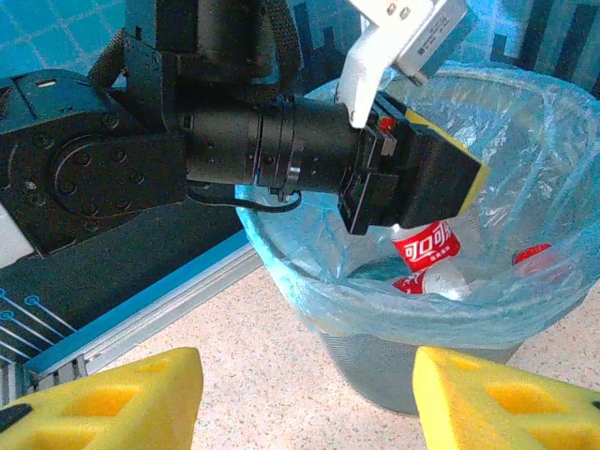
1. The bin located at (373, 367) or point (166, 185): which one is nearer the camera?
Of the bin located at (373, 367) and point (166, 185), the shallower in depth is point (166, 185).
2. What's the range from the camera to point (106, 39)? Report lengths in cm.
The z-distance from the camera to point (106, 39) is 39.5 centimeters.
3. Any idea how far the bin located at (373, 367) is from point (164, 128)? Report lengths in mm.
The vector from the bin located at (373, 367) to point (164, 128) has a length of 251 millimeters.
